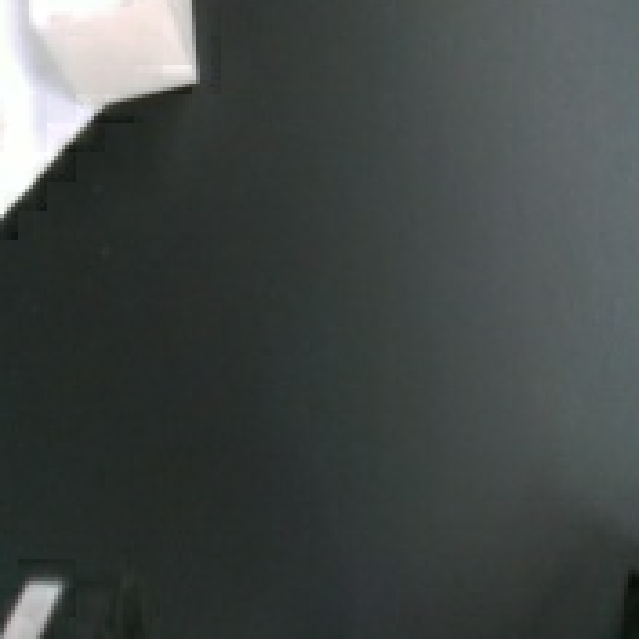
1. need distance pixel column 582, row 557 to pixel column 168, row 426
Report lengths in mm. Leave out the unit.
110
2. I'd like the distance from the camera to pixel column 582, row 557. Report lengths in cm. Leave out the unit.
14.8
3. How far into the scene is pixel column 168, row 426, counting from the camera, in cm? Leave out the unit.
15.3
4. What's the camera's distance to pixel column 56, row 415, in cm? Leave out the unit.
15.3
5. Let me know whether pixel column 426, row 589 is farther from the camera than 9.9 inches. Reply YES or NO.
NO.
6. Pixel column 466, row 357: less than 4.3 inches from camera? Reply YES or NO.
NO.
